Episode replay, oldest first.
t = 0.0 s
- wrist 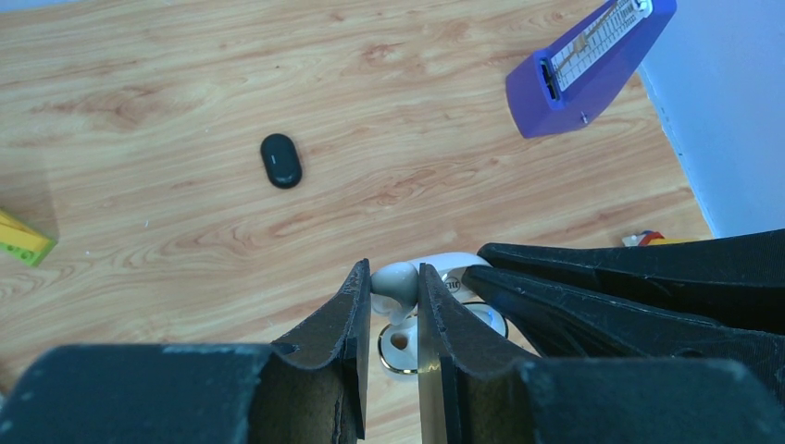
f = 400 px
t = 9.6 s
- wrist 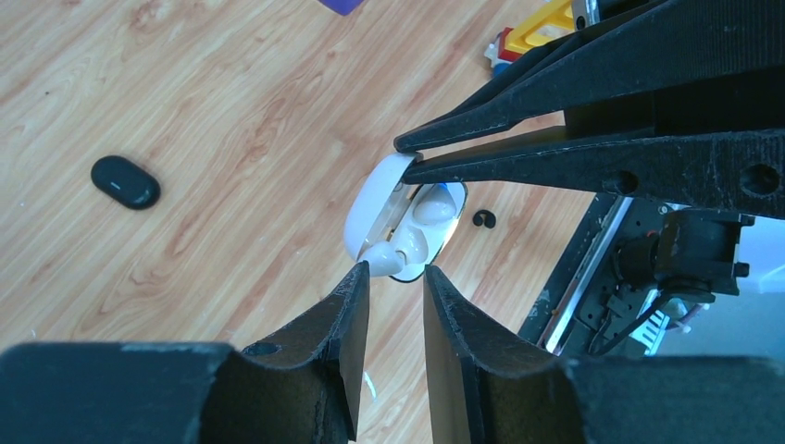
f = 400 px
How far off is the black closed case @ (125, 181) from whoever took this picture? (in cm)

Around 38.7 cm.

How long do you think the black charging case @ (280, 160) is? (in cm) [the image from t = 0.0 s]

Around 6.4 cm.

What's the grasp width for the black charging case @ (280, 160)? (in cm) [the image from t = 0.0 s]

Around 3.9 cm.

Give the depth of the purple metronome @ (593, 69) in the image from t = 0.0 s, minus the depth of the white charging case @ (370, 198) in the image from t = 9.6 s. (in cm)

25.9 cm.

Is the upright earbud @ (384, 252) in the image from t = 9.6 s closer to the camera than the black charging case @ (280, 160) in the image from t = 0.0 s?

Yes.

